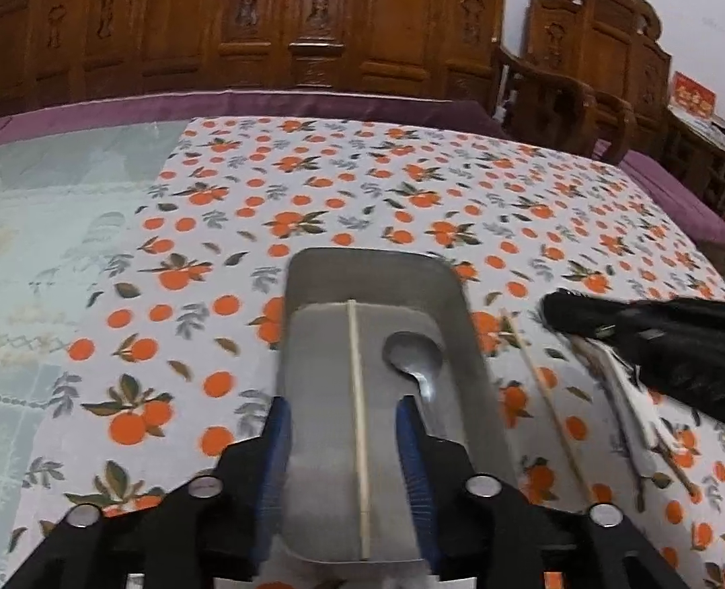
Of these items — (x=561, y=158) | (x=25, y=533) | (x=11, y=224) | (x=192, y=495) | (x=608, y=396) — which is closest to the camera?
(x=192, y=495)

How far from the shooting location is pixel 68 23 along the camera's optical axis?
0.900 m

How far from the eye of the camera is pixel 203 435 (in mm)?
230

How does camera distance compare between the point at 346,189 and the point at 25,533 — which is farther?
the point at 346,189

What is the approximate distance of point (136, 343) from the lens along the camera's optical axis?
0.890ft

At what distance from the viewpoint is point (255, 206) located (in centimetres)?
42.1

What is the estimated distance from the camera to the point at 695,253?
0.524m

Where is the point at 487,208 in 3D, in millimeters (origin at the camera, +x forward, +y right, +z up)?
(482, 153, 106)

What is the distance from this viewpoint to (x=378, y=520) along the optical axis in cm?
20.6

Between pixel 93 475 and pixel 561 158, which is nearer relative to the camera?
pixel 93 475

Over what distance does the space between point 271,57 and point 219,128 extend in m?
0.699

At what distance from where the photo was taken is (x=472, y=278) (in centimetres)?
37.6

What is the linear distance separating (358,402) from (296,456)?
0.056m

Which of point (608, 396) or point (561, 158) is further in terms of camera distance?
point (561, 158)

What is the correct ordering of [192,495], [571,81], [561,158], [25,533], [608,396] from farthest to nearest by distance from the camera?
[571,81] → [561,158] → [608,396] → [25,533] → [192,495]

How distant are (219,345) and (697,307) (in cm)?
29.6

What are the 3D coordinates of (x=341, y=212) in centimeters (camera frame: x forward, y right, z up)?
(42.9, -2.1, 8.7)

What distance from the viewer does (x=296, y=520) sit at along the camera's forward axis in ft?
0.652

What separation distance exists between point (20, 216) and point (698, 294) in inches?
35.32

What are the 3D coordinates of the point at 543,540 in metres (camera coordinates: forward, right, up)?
(0.062, 0.034, -0.045)

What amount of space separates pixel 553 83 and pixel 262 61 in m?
0.833

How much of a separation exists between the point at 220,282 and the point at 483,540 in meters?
0.305

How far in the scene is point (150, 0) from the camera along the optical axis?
936 mm
